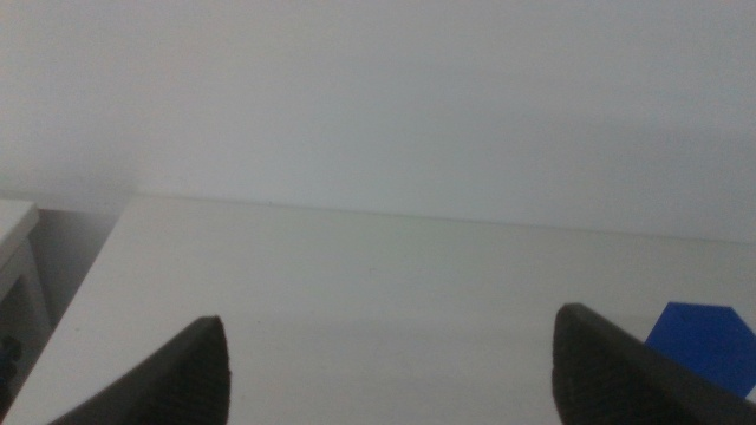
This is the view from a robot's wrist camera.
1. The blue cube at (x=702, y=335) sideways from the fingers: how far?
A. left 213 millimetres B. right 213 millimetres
B. right 213 millimetres
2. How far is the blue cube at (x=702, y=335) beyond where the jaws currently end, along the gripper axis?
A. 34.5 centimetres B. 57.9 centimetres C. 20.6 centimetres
C. 20.6 centimetres
